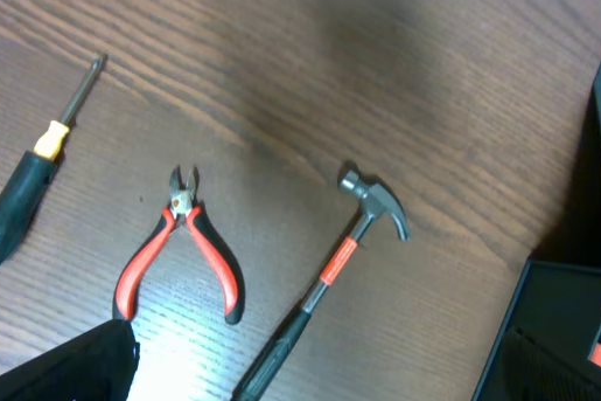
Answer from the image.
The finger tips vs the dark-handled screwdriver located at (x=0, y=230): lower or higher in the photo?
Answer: Lower.
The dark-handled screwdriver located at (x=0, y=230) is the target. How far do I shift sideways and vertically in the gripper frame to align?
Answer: Left by 7.5 inches, down by 1.5 inches.
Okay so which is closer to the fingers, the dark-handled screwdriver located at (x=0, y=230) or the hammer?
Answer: The hammer.
